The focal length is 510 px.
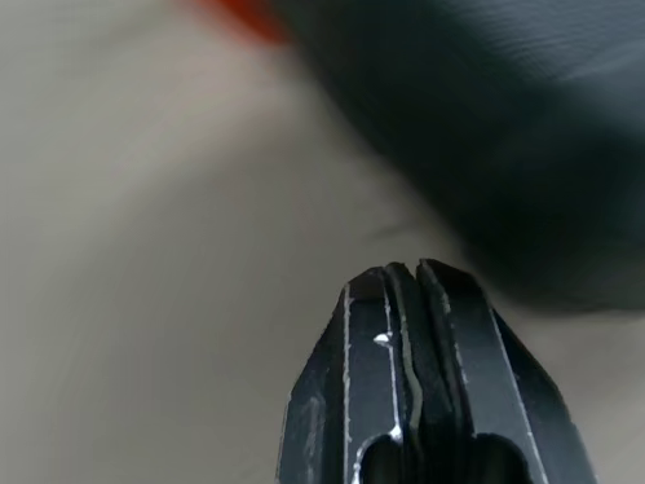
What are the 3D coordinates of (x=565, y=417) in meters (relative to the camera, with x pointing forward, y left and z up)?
(0.059, -0.029, -0.021)

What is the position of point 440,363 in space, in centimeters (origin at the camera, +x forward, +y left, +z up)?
(6.7, -1.6, -1.6)

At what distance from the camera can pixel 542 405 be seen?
0.196ft

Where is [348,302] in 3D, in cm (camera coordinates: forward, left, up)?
(7.4, -0.4, -0.9)

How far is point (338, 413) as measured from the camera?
60 mm

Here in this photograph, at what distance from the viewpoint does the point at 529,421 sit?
0.058 m

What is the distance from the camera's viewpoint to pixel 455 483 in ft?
0.196

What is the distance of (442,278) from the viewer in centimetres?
7.7

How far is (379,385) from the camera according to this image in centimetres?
6.1

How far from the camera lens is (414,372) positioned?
0.215 feet

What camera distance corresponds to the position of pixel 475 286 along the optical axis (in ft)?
0.246

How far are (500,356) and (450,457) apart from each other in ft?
0.046

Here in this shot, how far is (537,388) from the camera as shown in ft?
0.202
